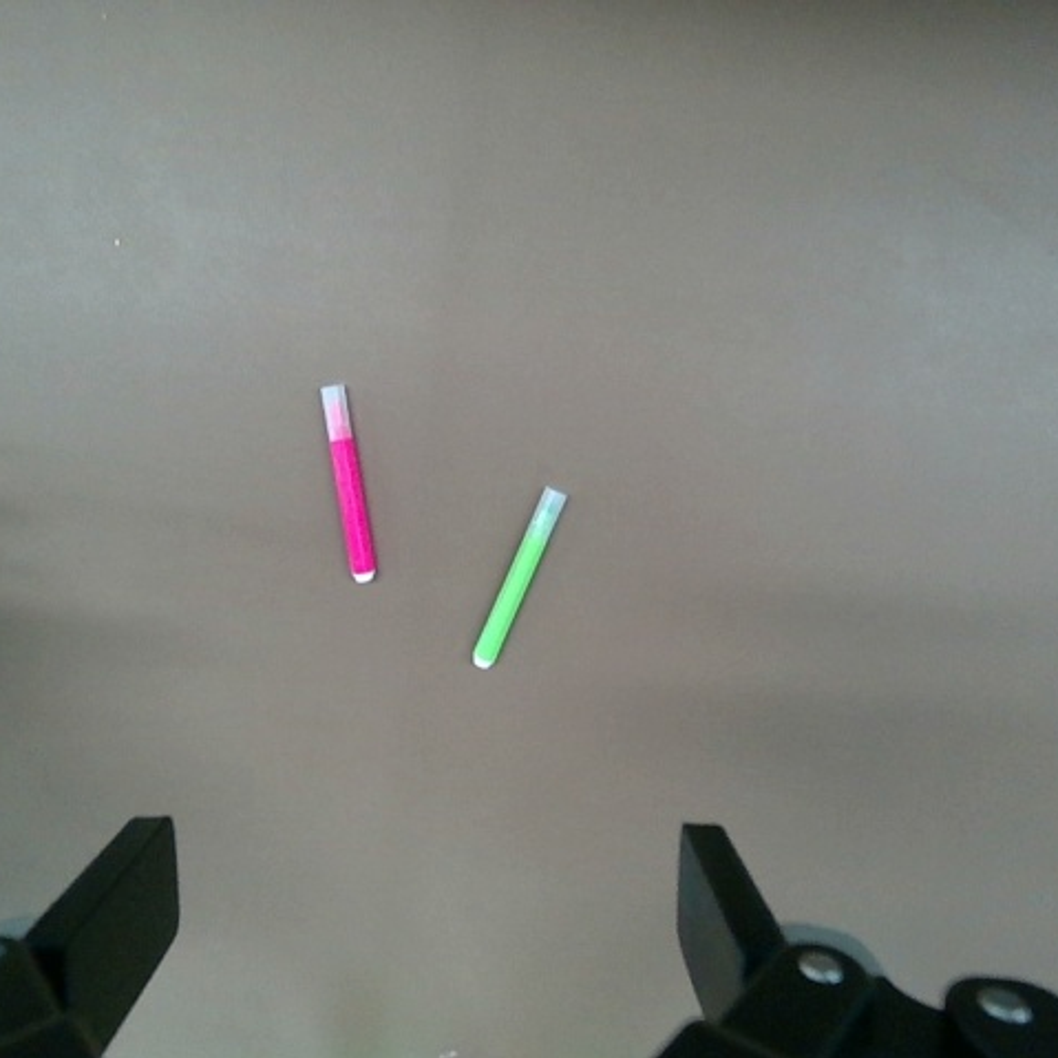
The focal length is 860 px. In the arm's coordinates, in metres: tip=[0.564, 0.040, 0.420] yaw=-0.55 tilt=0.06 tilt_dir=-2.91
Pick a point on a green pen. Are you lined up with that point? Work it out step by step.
Green pen: at (540, 531)
Where the gripper would land: (496, 524)
Gap right in the picture ≈ 0.029 m
Gap up in the picture ≈ -0.003 m
Picture right, in the arm's axes = (cos(yaw), sin(yaw)) = (cos(-0.55), sin(-0.55)) = (0.853, -0.523)
Picture up, in the arm's axes = (-sin(yaw), cos(yaw)) = (0.523, 0.853)
Move = gap right · picture right + gap up · picture up = 0.029 · (0.853, -0.523) + (-0.003) · (0.523, 0.853) = (0.023, -0.018) m
Goal = tip + move = (0.564, 0.040) + (0.023, -0.018) = (0.587, 0.022) m
Distance to move = √(0.023² + (-0.018)²) = 0.029 m
Lined up (within 0.02 m)? 0.029 ≥ 0.02, so no
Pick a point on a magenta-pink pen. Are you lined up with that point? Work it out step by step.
Magenta-pink pen: at (334, 396)
Where the gripper would land: (496, 524)
Gap right in the picture ≈ -0.106 m
Gap up in the picture ≈ 0.087 m
Picture right, in the arm's axes = (cos(yaw), sin(yaw)) = (cos(-0.55), sin(-0.55)) = (0.853, -0.523)
Picture up, in the arm's axes = (-sin(yaw), cos(yaw)) = (0.523, 0.853)
Move = gap right · picture right + gap up · picture up = -0.106 · (0.853, -0.523) + 0.087 · (0.523, 0.853) = (-0.045, 0.130) m
Goal = tip + move = (0.564, 0.040) + (-0.045, 0.130) = (0.519, 0.170) m
Distance to move = √((-0.045)² + 0.130²) = 0.138 m
Lined up (within 0.02 m)? 0.138 ≥ 0.02, so no
